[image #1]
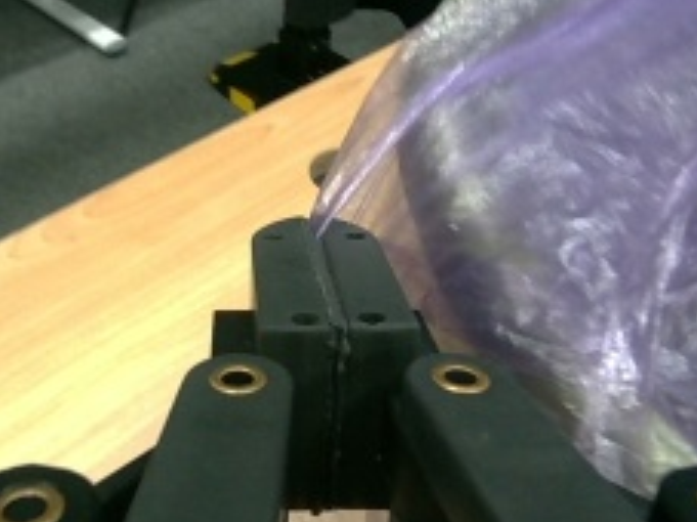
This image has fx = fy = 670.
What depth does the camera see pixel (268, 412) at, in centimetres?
6.9
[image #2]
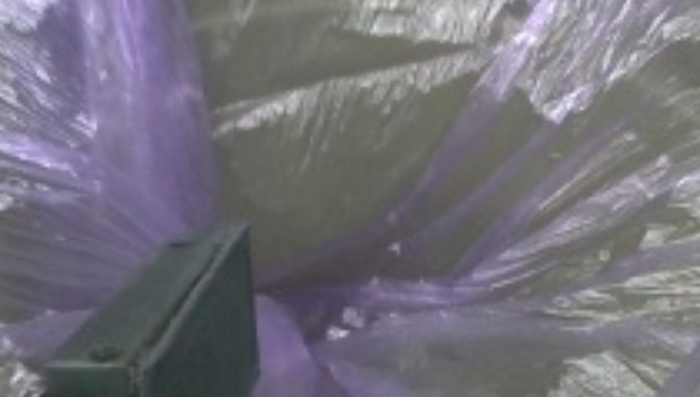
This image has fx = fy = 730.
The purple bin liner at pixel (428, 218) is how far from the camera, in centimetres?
18.9
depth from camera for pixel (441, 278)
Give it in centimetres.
19.3
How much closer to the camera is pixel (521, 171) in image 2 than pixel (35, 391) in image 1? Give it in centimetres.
10.0
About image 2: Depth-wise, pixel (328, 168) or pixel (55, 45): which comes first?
pixel (55, 45)
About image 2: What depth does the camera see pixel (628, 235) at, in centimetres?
17.1
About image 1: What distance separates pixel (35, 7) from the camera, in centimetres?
180.0
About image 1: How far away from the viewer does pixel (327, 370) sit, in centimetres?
8.7
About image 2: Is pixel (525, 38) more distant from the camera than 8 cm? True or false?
true
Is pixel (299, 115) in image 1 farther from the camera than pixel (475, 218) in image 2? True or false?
true
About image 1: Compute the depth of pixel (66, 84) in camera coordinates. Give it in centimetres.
156.5
